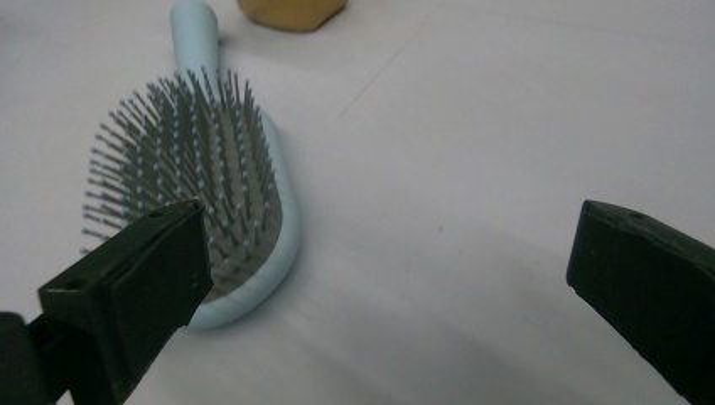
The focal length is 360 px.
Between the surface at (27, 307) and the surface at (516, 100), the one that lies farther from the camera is the surface at (516, 100).
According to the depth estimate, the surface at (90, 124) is 215 millimetres from the camera.
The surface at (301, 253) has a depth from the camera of 146 millimetres.
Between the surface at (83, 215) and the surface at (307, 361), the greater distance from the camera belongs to the surface at (83, 215).
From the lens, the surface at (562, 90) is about 191 millimetres away.
